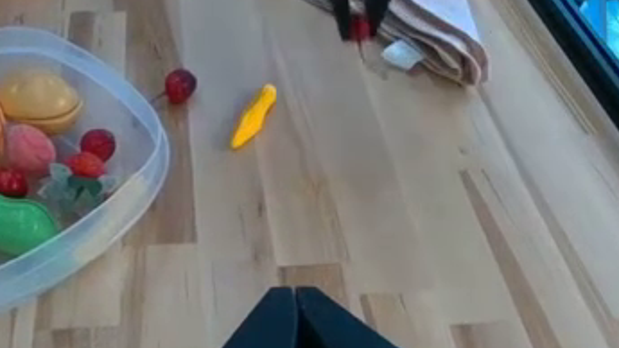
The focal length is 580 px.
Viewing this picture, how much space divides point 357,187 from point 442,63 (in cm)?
14.2

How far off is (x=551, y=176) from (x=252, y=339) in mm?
373

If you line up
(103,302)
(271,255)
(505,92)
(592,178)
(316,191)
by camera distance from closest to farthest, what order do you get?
(103,302), (271,255), (316,191), (592,178), (505,92)

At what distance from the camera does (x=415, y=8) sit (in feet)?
1.59

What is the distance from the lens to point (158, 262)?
0.32 meters

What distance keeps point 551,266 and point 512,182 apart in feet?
0.21

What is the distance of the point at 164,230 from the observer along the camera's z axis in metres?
0.33

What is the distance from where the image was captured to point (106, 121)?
34.9 centimetres

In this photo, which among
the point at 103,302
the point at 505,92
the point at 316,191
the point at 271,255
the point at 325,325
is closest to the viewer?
the point at 325,325

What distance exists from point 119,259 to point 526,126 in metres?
0.30

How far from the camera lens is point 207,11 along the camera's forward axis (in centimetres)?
47.8

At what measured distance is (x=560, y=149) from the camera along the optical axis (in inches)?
16.96

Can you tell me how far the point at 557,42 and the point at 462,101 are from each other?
12.8 cm

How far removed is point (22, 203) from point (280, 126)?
0.581 ft

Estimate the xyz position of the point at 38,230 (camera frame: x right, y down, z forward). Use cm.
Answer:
(-13.9, 2.9, 28.6)

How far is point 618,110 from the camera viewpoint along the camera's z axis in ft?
1.50

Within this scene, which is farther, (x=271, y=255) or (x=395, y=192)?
(x=395, y=192)

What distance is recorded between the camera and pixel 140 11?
46.5cm

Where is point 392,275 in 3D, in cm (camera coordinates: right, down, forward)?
(4.6, 5.8, 33.8)

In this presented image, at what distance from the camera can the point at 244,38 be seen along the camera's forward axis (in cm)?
46.1

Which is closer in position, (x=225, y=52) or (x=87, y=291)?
(x=87, y=291)

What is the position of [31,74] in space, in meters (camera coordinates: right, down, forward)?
(-0.166, -0.060, 0.337)
